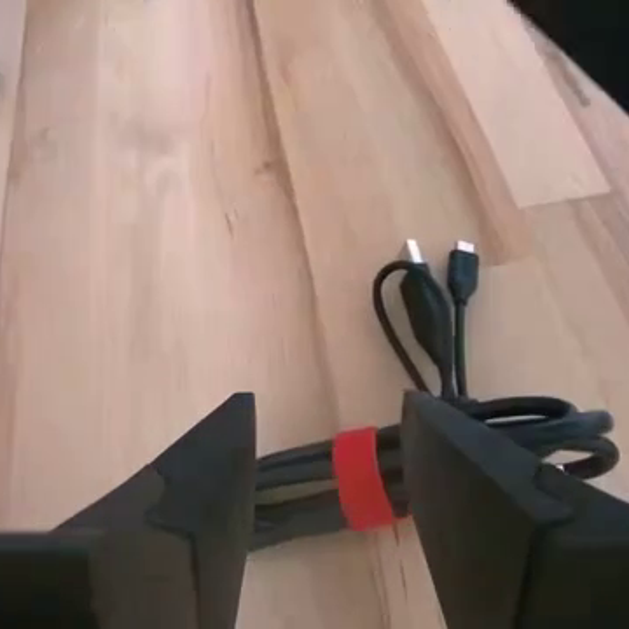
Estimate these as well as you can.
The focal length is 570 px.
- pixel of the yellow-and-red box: No yellow-and-red box in this image
